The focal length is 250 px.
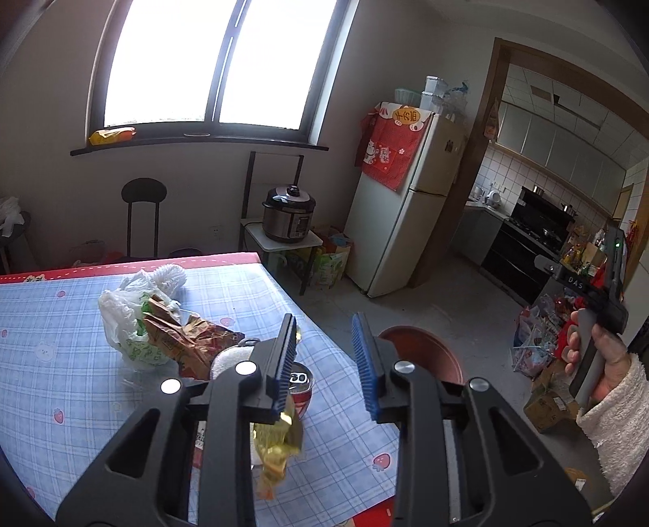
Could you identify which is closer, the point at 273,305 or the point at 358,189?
the point at 273,305

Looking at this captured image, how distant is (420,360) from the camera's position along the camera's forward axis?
2.058ft

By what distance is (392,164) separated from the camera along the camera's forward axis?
4.895 feet

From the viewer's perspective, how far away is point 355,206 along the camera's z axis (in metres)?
1.832

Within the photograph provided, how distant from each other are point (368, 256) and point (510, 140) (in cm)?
270.2

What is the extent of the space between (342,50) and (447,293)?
226.2 centimetres

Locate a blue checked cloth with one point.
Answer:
[61,385]

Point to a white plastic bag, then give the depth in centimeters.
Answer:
(122,316), 27.0 centimeters

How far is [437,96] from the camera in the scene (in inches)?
46.33

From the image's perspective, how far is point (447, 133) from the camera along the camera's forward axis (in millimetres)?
1270

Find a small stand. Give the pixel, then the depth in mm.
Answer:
(270, 238), 1378 mm

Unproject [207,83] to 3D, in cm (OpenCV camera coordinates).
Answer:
(-66.2, -99.6, 102.9)

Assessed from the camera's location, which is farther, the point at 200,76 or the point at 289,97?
the point at 289,97

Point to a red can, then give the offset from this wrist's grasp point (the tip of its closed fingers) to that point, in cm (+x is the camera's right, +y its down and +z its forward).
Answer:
(300, 387), offset (-3.1, 12.7, 15.7)

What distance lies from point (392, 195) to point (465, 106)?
84.9 centimetres

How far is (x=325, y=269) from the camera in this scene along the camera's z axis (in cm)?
173.6

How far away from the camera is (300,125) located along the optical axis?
1.574m

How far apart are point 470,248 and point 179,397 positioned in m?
3.522

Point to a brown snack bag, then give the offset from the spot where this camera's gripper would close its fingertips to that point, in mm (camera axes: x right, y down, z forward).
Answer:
[187,341], offset (-180, 71, 149)

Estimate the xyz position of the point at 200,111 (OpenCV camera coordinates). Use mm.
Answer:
(-713, -851, 1112)

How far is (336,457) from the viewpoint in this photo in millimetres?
283

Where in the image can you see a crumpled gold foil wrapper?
(278, 446)

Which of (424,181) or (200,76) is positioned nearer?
(200,76)
